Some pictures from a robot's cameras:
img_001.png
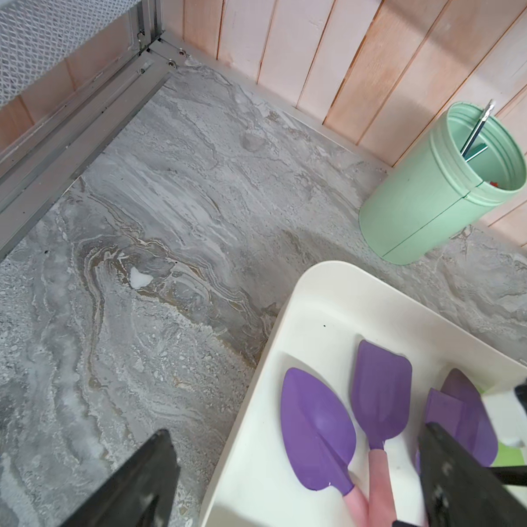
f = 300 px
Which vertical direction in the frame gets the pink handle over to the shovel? up
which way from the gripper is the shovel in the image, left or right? right
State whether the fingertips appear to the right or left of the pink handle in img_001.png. left
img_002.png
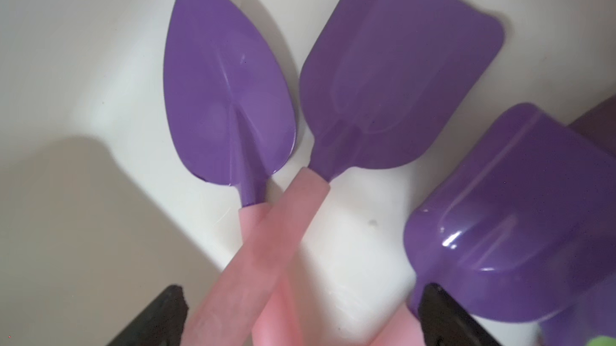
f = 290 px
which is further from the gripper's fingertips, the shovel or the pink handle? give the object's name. shovel
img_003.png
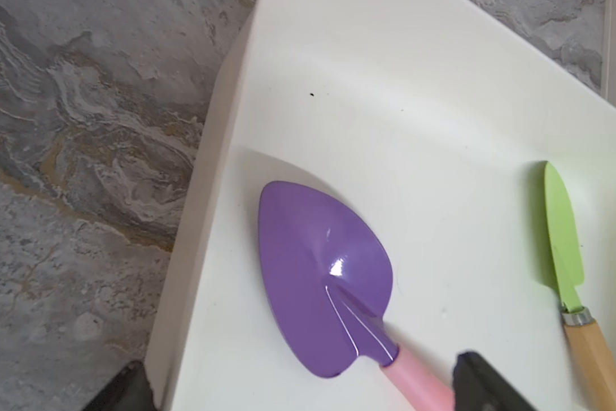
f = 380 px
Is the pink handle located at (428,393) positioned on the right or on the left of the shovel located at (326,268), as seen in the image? right
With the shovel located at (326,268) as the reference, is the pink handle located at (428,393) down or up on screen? down
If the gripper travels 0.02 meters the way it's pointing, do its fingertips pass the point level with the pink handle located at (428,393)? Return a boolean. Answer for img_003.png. False
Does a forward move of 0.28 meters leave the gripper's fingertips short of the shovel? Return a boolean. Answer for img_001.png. False
